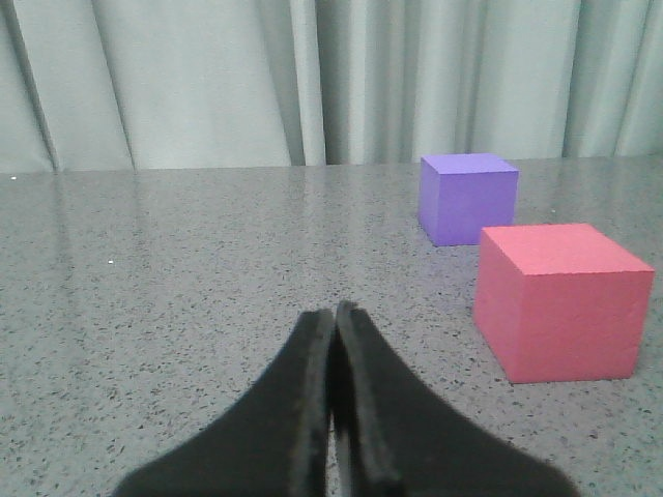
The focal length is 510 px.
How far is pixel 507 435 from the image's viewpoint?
0.21 meters

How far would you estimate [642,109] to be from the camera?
65.2 centimetres

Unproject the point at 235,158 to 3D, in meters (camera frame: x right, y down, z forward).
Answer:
(-0.123, -0.085, 0.648)

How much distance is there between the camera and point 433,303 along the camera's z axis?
1.044 ft

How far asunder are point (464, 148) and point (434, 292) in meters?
0.41

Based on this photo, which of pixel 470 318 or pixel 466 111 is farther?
pixel 466 111

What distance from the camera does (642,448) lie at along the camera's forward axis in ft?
0.68

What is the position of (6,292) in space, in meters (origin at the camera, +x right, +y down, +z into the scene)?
(-0.219, 0.045, 0.344)

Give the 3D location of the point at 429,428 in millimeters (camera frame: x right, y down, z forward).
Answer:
(13, 28, 70)

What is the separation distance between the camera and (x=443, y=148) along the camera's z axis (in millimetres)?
660

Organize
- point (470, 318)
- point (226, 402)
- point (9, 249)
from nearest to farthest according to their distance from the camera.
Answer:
point (226, 402) < point (470, 318) < point (9, 249)

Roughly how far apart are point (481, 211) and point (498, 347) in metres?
0.15

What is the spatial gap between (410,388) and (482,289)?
212 millimetres

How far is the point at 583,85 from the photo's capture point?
656 millimetres

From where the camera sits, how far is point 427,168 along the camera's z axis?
0.42 metres

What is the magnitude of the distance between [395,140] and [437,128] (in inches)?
2.22

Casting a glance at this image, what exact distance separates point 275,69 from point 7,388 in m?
0.47

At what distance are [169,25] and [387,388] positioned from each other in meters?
0.60

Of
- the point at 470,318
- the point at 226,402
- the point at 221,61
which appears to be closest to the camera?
the point at 226,402

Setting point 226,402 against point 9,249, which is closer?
point 226,402

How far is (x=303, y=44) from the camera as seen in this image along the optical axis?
593 millimetres

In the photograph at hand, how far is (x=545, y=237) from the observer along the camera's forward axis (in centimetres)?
26.4
